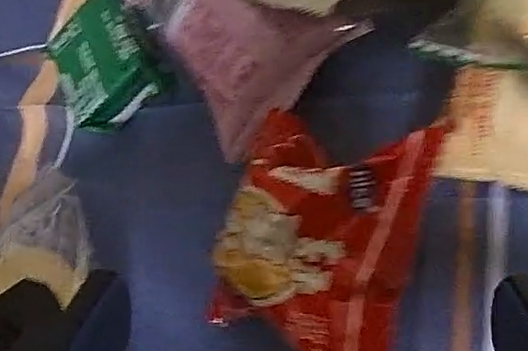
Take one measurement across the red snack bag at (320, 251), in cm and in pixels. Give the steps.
Actual size ≈ 4.9 cm
Opposite edges: (221, 231), (409, 270)
Apparent size = sqrt((409 - 221)^2 + (270 - 231)^2) = 192 px
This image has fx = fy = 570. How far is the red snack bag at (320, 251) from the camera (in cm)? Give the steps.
Depth = focal length * actual size / apparent size = 570 * 4.9 / 192 = 14.5 cm
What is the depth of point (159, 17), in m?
0.215
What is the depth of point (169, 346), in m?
0.198
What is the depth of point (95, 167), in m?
0.250
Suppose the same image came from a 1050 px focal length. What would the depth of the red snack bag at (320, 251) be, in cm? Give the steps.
Depth = focal length * actual size / apparent size = 1050 * 4.9 / 192 = 26.8 cm
